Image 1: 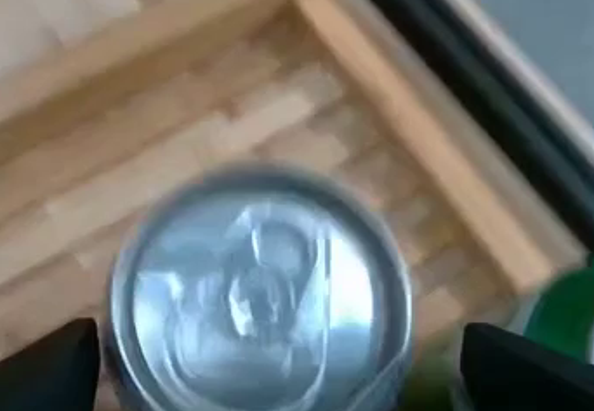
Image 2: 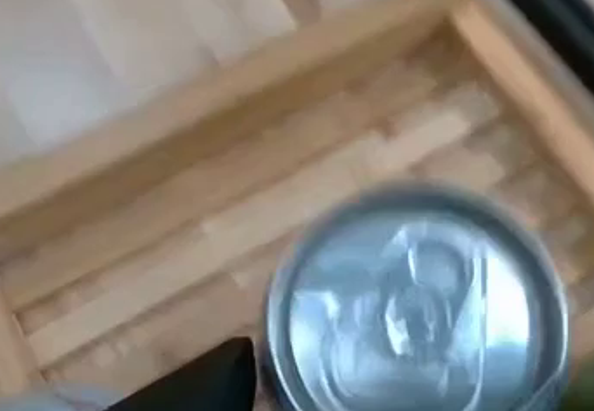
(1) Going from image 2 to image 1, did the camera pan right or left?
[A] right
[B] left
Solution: A
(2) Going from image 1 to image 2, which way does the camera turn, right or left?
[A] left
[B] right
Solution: A
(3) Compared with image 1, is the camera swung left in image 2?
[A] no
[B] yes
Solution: B
